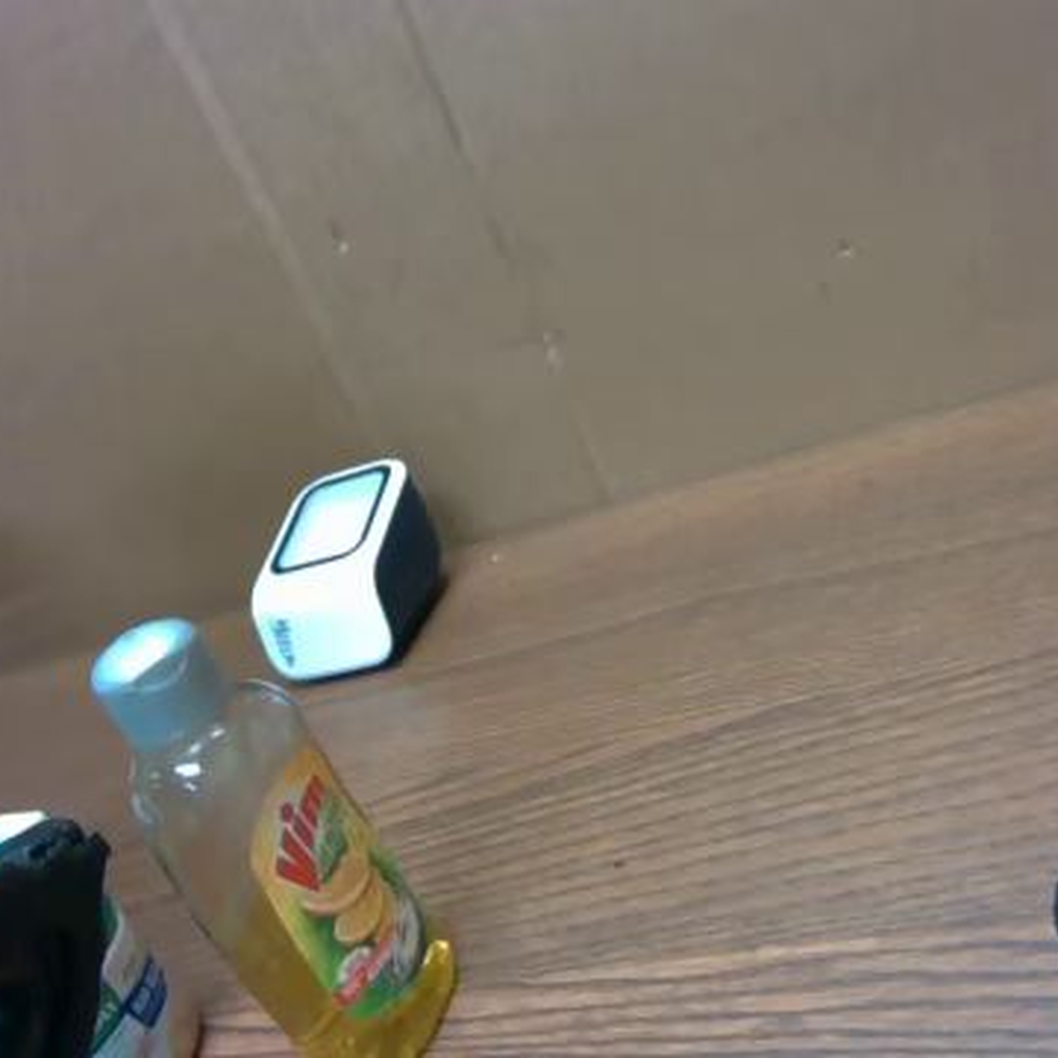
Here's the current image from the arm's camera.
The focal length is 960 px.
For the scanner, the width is five inches.
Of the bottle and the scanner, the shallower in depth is the bottle.
